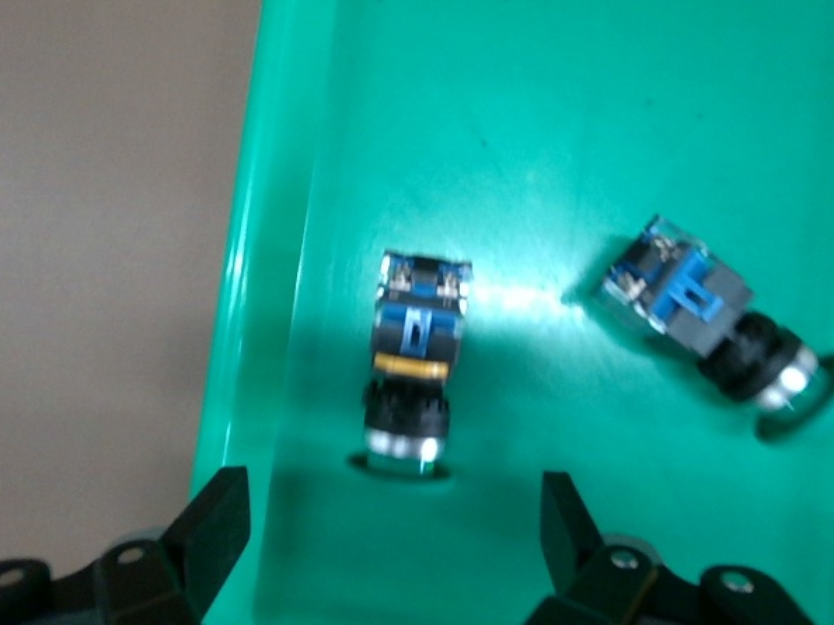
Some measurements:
Q1. Please state the horizontal and vertical adjustment that aligns the gripper's axis with the green tray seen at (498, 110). Give it in metres.
A1. For a straight-on approach to the green tray, shift the end effector 0.036 meters right and 0.124 meters up.

Q2. Along the gripper's forward direction, how far do the fingertips have left to the green tray, in metres?
A2. In the pointing direction, the distance still to close between the jaws and the green tray is 0.063 meters.

